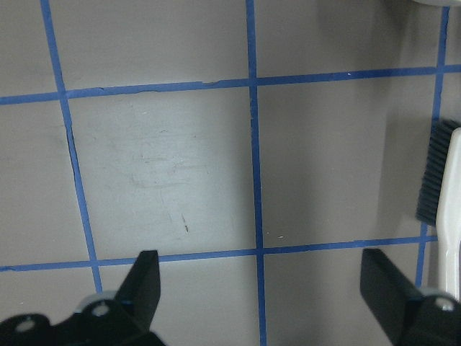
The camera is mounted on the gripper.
How far do the fingertips need to slide left or right to match up with the white brush handle at pixel [449, 213], in centimeters? No need to be exact.
25 centimeters right

